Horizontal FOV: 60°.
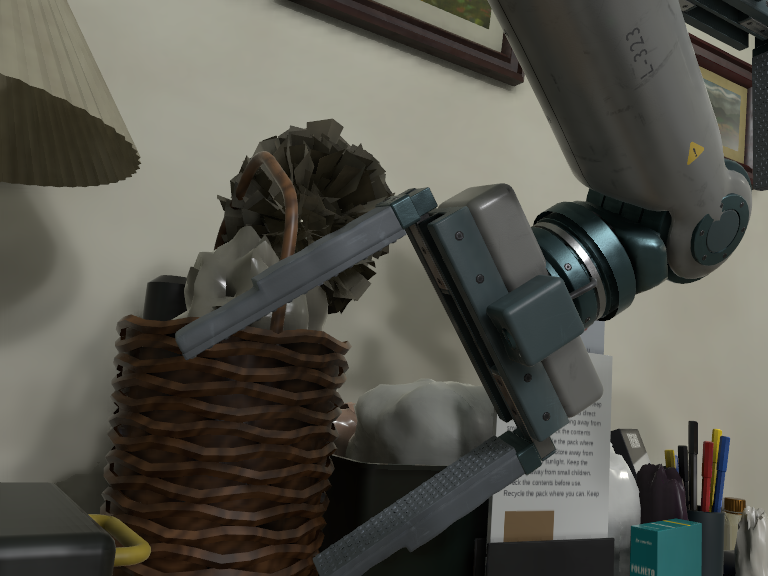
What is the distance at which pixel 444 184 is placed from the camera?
105.9cm

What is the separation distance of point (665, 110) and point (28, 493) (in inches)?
14.50

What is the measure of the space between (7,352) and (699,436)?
3.928 feet

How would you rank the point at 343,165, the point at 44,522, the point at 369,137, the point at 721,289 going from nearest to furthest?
the point at 44,522 → the point at 343,165 → the point at 369,137 → the point at 721,289

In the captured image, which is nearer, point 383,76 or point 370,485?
point 370,485

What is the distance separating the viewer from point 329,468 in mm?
530

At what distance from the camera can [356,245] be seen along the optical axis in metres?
0.320

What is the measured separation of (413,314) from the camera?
39.59 inches

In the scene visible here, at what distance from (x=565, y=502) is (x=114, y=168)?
1.793 feet

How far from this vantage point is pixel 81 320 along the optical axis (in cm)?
77.8

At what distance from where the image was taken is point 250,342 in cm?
46.9

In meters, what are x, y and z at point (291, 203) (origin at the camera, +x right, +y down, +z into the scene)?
(-0.067, -0.062, 0.487)

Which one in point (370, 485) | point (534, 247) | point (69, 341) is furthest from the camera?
point (69, 341)

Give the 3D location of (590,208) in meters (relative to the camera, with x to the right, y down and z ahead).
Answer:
(0.117, -0.045, 0.380)

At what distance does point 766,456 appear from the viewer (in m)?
1.406

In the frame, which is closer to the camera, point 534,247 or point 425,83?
point 534,247

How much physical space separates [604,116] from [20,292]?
2.231 feet

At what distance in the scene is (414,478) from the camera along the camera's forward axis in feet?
1.849

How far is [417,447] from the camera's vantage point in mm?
636

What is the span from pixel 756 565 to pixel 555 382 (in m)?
0.677

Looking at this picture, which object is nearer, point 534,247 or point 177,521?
point 534,247

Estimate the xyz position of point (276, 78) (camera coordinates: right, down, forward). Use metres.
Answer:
(-0.150, -0.292, 0.932)

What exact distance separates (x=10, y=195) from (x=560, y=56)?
2.236ft
